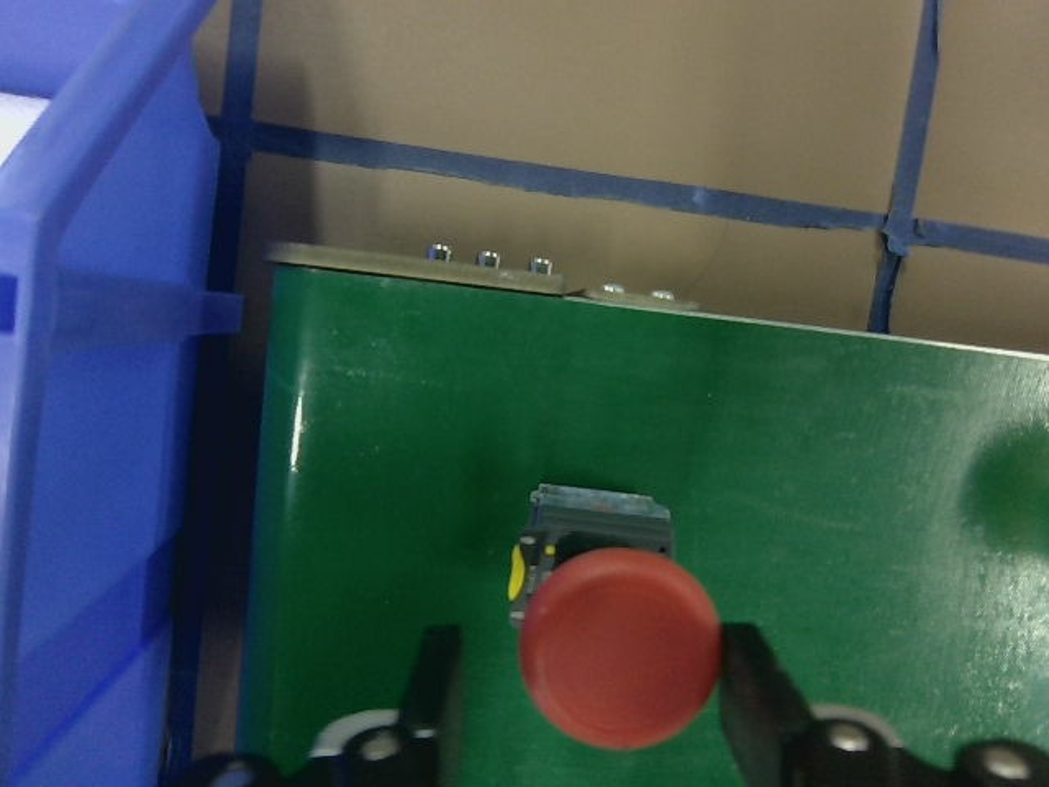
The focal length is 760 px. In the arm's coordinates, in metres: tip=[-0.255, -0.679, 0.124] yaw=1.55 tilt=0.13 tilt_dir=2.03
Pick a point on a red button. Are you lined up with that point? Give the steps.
Red button: pixel (620, 635)
Spot straight below the gripper: (587, 668)
Gap right in the image ≈ 0.004 m
Gap up in the image ≈ 0.012 m
Image right, in the arm's axes = (cos(yaw), sin(yaw)) = (cos(1.55), sin(1.55)) = (0.021, 1.000)
Image up, in the arm's axes = (-sin(yaw), cos(yaw)) = (-1.000, 0.021)
Move = gap right · image right + gap up · image up = 0.004 · (0.021, 1.000) + 0.012 · (-1.000, 0.021) = (-0.012, 0.004) m
Target = tip + move = (-0.255, -0.679) + (-0.012, 0.004) = (-0.267, -0.675) m
Length of the move = √((-0.012)² + 0.004²) = 0.013 m
Lined up (within 0.02 m)? 0.013 < 0.02, so yes
